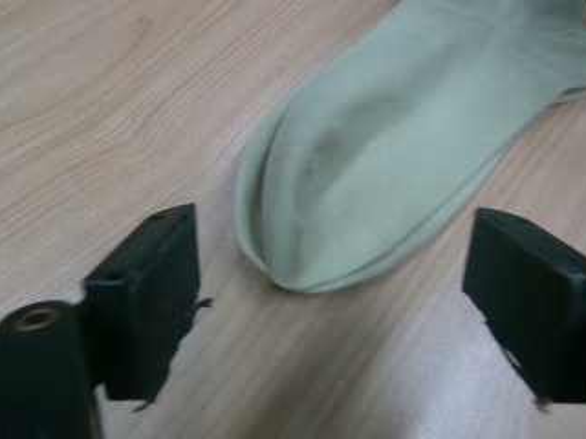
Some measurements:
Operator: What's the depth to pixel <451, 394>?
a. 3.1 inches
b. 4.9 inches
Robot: b.
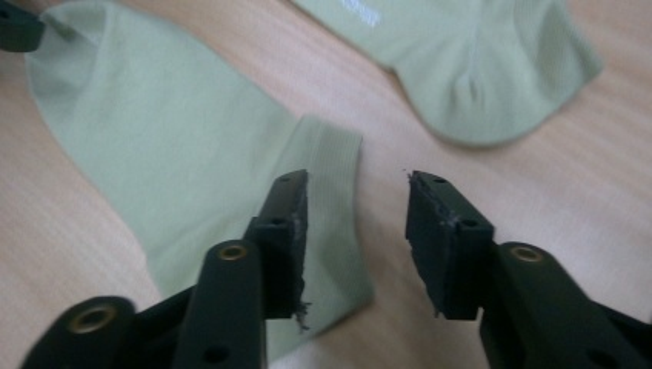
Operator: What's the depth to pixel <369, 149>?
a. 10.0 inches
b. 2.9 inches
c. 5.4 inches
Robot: c.
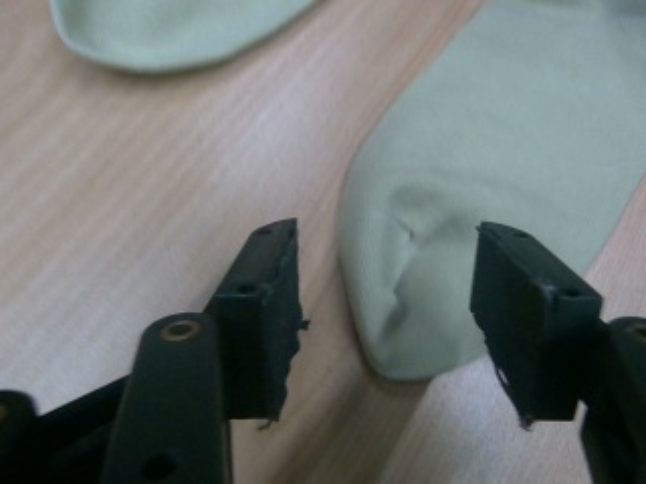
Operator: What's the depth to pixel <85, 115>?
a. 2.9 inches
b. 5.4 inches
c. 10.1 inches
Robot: b.
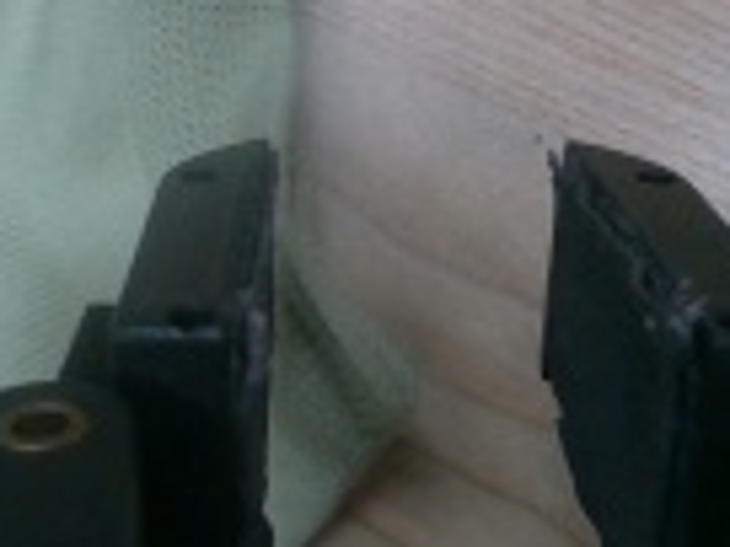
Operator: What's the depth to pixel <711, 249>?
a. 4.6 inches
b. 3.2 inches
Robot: b.
